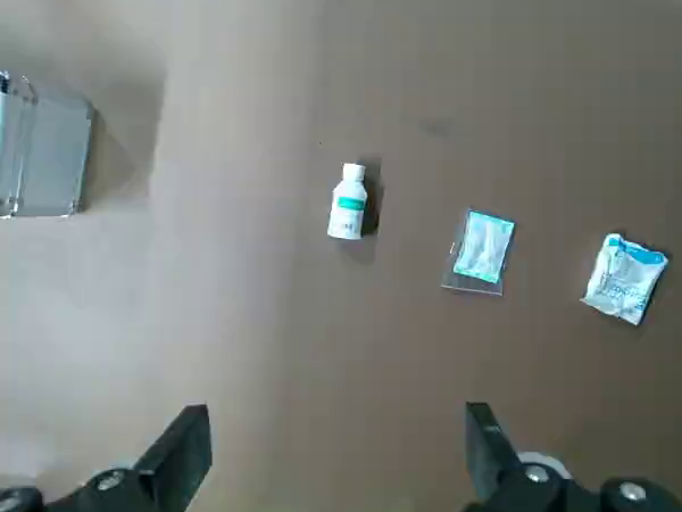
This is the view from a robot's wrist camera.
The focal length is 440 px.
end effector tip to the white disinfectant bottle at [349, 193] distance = 44.2 centimeters
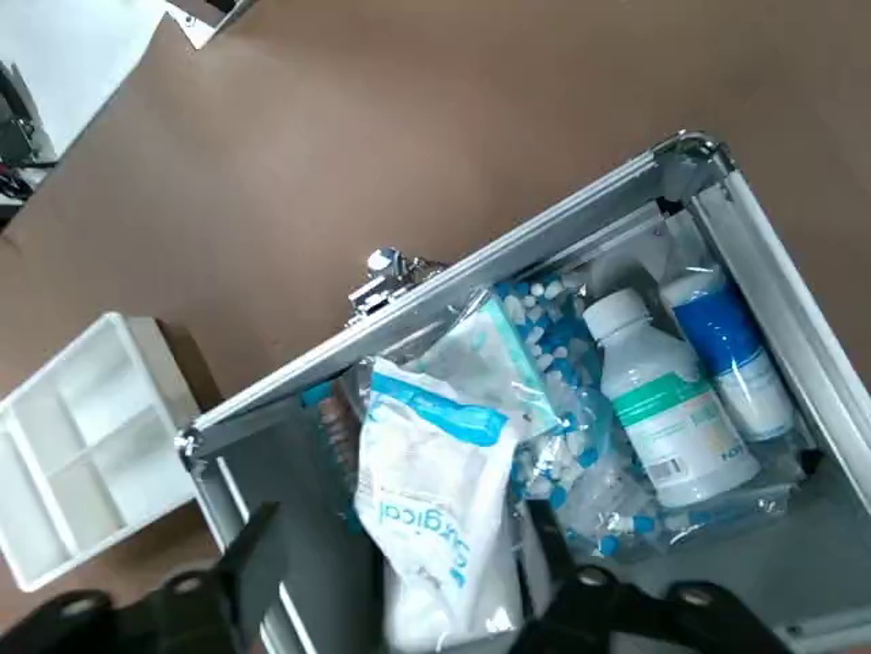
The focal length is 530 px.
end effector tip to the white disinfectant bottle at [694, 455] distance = 13.5 centimeters
